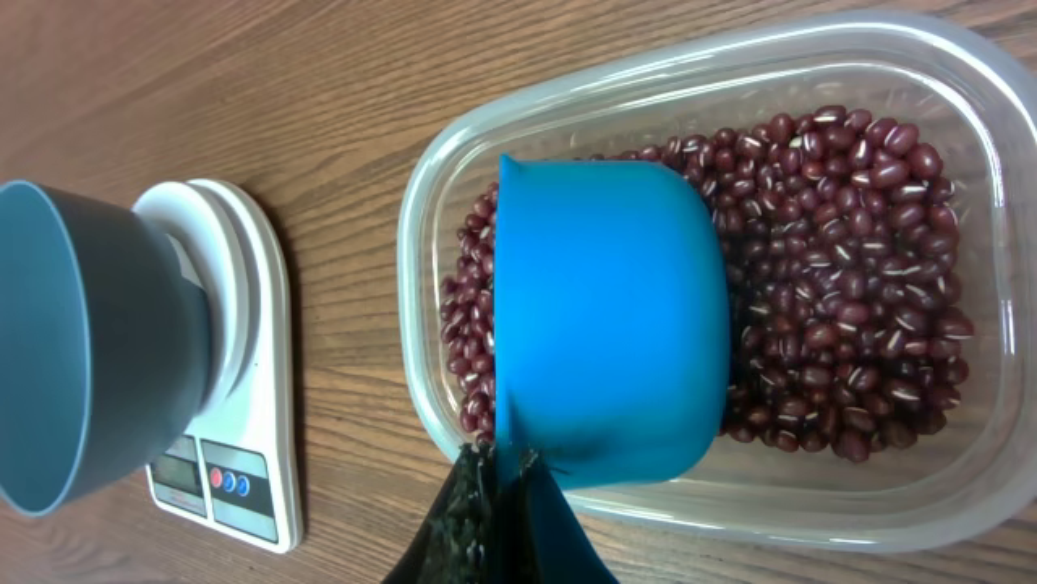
In the real world, the longest dimension of the blue scoop at (610, 289) is about 7.2 centimeters.
